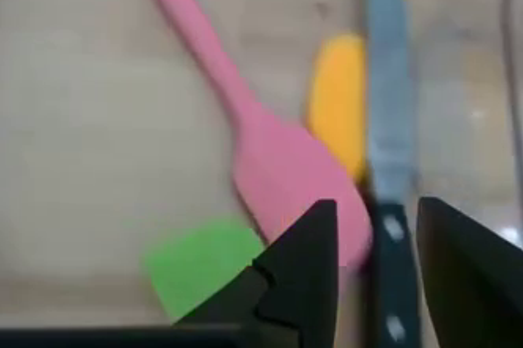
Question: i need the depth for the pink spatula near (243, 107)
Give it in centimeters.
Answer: 21.1 centimeters

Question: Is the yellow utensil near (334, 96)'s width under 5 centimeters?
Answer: Yes

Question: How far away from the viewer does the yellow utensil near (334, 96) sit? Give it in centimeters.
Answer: 22.3 centimeters

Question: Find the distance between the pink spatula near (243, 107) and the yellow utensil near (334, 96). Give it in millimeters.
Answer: 40 millimeters

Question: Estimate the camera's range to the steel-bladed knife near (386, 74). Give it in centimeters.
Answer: 23.3 centimeters

